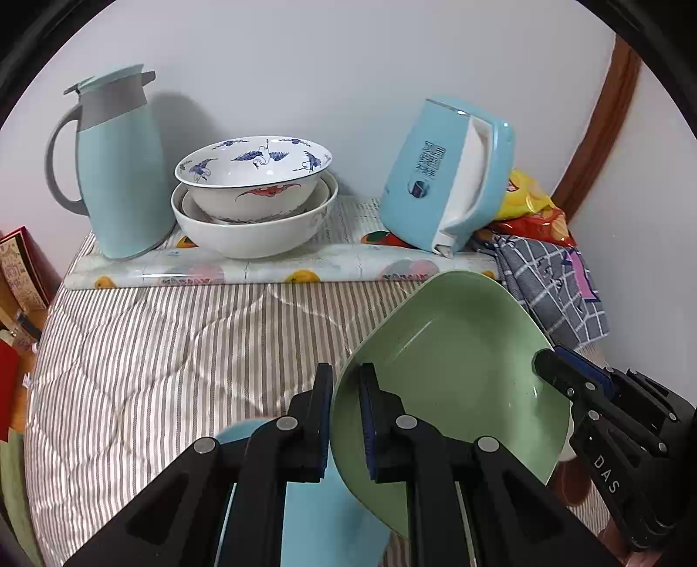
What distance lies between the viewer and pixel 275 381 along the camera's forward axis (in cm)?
22.3

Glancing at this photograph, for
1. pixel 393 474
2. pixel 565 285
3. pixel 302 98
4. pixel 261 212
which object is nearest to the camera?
pixel 393 474

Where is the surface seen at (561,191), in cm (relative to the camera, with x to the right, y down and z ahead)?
(53.7, -27.6, 45.3)

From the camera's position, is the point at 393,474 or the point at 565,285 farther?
the point at 565,285

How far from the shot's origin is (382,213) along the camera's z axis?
0.370 meters

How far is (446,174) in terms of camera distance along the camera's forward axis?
0.885ft

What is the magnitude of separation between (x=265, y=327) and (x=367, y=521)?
0.648 ft

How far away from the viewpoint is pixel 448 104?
23.1 cm

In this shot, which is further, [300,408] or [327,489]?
[327,489]

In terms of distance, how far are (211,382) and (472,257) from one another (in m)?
0.348

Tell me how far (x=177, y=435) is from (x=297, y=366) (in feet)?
0.422

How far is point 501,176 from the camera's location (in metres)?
0.212

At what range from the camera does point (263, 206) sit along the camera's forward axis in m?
0.230

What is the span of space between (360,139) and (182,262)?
0.306 metres

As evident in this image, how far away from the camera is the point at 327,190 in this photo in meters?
0.291

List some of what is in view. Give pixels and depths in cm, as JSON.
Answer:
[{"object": "striped cloth", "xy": [152, 370], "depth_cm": 19.9}]

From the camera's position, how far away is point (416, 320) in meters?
0.139

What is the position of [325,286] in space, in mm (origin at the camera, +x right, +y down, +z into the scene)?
(-21, -18, 294)
